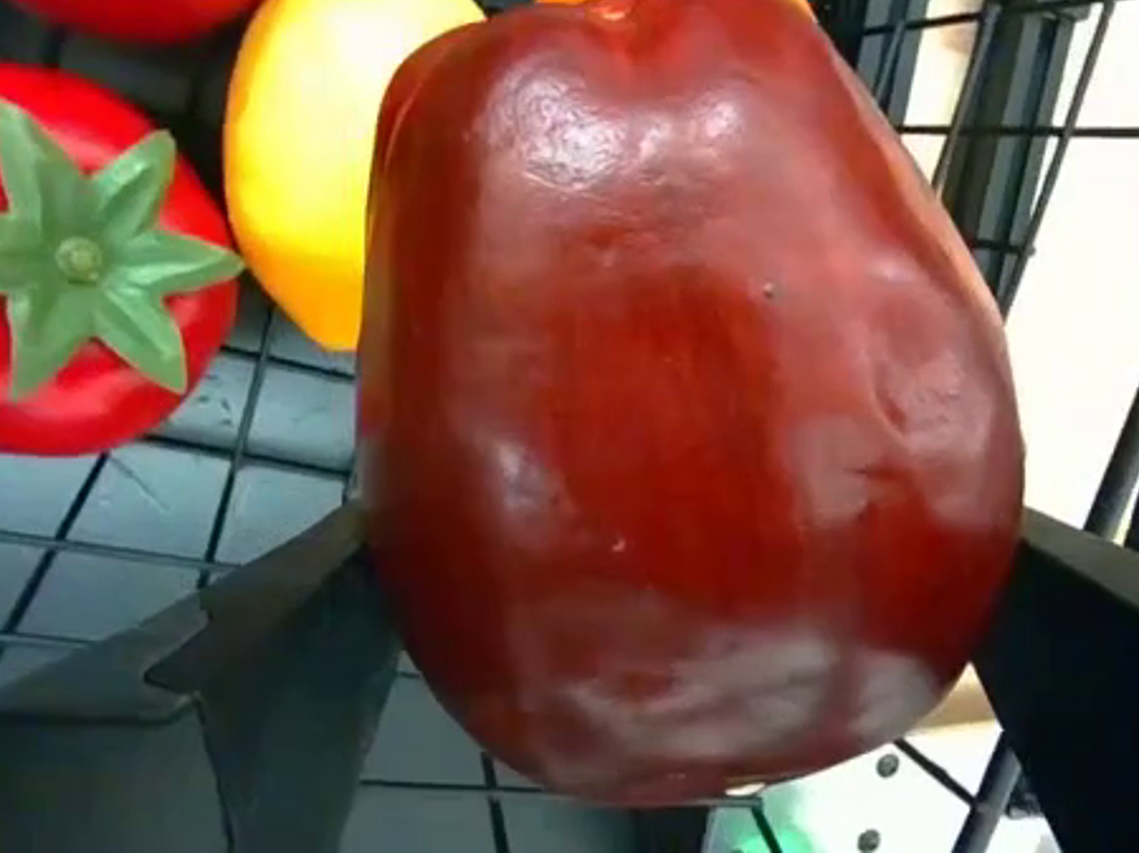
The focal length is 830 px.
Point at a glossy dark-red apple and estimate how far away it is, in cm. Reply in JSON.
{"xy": [687, 375], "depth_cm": 7.2}
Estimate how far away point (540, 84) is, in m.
0.07
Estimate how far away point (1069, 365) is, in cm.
27.8
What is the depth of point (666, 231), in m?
0.07
